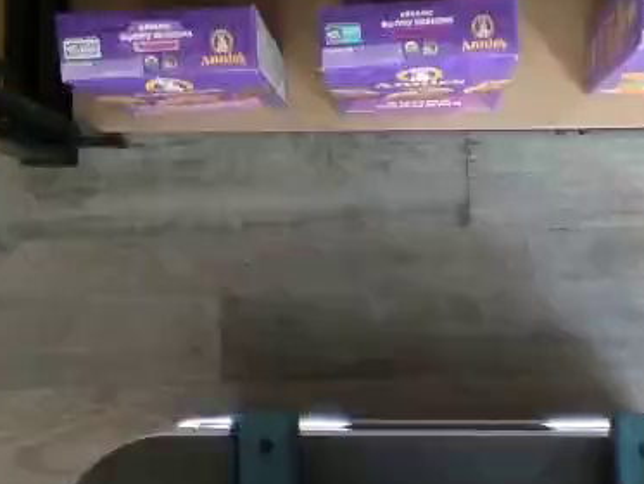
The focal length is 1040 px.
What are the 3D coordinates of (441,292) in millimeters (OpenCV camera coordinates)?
(114, 49, 987)

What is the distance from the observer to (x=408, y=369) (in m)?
0.99

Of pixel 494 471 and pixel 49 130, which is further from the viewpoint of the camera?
pixel 49 130

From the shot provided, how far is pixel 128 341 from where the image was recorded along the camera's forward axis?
101.4cm

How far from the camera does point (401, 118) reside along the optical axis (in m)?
0.93

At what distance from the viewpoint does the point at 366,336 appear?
993 millimetres

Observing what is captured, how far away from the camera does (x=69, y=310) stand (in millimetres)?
1019

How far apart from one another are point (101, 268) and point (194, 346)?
11.7 cm

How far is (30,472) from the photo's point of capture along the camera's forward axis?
1020mm

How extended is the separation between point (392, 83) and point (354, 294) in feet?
0.90

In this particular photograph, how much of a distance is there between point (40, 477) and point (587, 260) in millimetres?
566

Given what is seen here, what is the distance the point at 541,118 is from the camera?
91.2 cm

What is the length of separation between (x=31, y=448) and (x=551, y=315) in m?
0.52

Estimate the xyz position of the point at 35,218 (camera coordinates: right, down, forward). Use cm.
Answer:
(-27.5, -2.2, 102.5)

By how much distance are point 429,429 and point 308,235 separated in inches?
14.01

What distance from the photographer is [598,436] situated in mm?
655

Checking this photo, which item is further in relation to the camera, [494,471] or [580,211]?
[580,211]

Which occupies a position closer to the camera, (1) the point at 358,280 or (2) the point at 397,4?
(2) the point at 397,4

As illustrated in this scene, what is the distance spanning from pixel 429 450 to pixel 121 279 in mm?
449

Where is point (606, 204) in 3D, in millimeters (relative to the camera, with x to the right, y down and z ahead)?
(270, -35, 975)

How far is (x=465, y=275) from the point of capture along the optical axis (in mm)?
986
